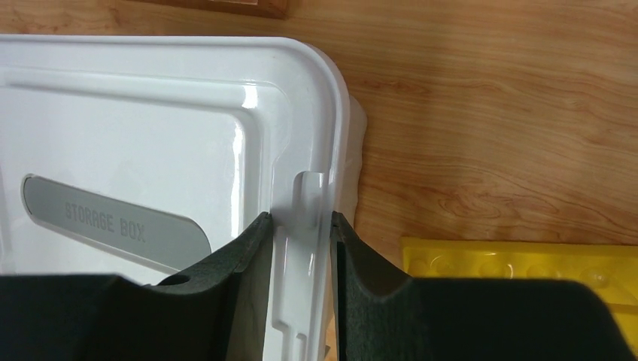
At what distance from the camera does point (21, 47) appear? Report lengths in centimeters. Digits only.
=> 19.0
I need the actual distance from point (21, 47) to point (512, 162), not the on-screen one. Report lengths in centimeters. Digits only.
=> 33.1
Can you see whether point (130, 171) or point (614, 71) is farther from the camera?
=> point (614, 71)
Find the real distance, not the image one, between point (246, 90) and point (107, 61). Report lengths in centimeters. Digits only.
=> 8.4
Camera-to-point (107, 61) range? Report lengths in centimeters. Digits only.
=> 16.4
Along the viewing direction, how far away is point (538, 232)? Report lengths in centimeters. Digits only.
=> 24.2
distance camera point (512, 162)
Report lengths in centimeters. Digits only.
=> 24.0
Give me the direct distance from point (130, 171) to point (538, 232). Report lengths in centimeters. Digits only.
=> 28.1
